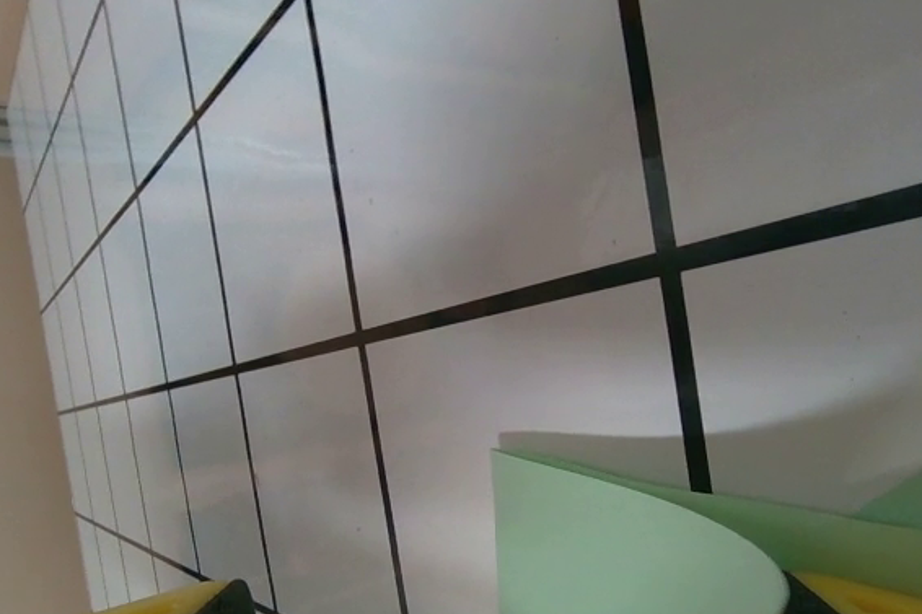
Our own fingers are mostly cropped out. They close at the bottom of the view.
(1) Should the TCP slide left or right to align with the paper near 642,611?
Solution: right
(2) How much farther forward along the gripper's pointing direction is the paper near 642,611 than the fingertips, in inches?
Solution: 0.6 inches
